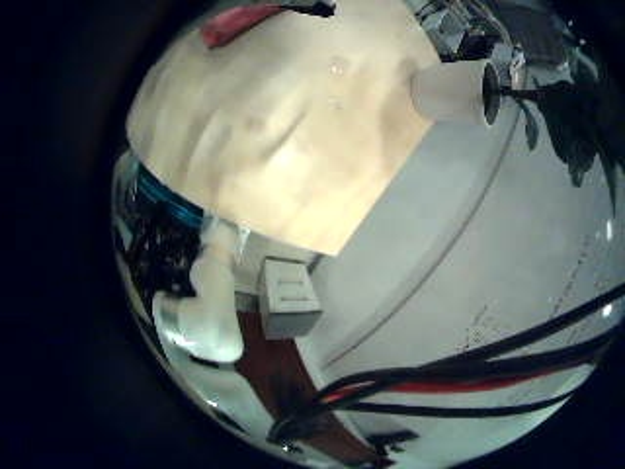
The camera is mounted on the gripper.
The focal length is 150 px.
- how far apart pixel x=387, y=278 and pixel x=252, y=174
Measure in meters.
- I get 0.831 m.
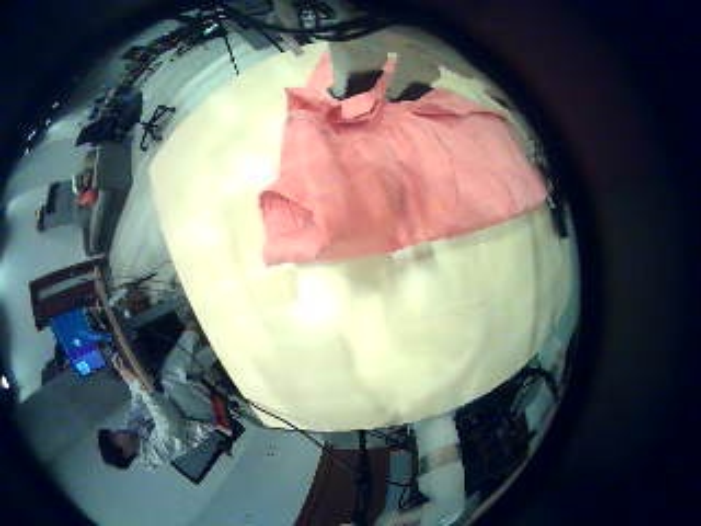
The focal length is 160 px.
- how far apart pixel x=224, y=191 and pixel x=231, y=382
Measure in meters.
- I get 1.645 m.
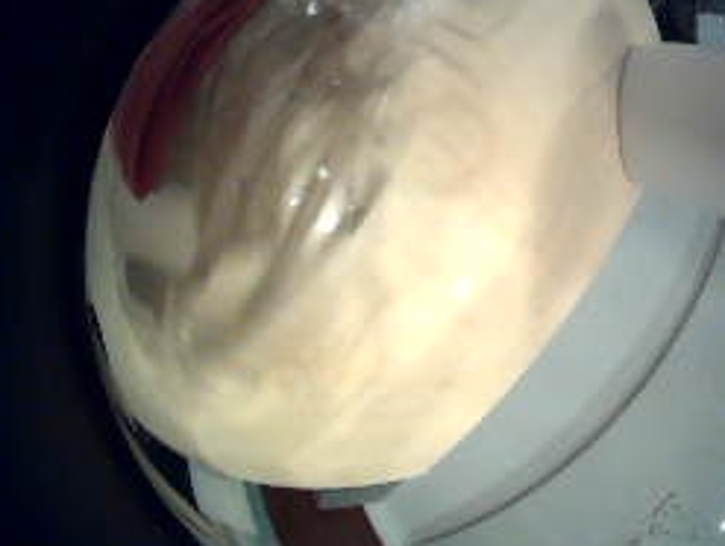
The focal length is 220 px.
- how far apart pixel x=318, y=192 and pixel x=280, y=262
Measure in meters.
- I get 0.035 m.
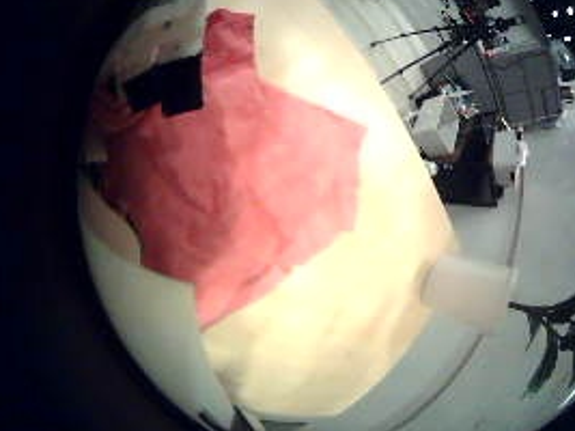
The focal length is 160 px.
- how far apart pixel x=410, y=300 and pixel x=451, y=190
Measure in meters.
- I get 1.209 m.
